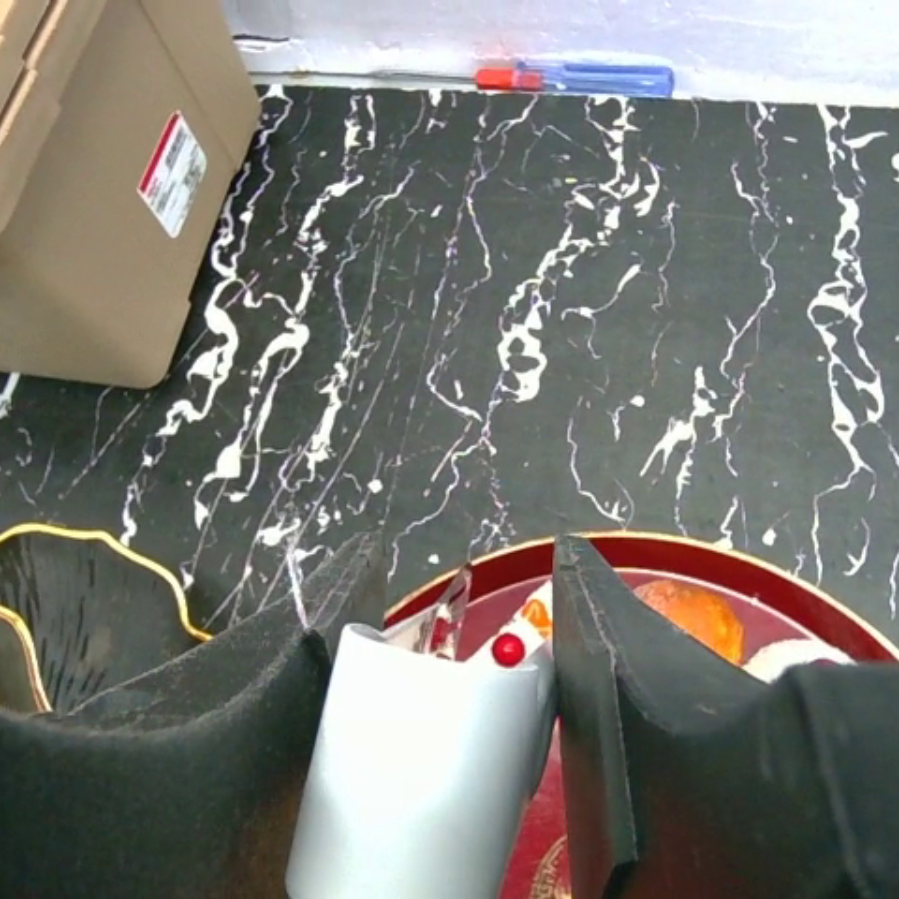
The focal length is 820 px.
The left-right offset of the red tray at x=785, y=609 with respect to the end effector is 0.126 meters right.
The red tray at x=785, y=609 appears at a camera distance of 0.342 meters.
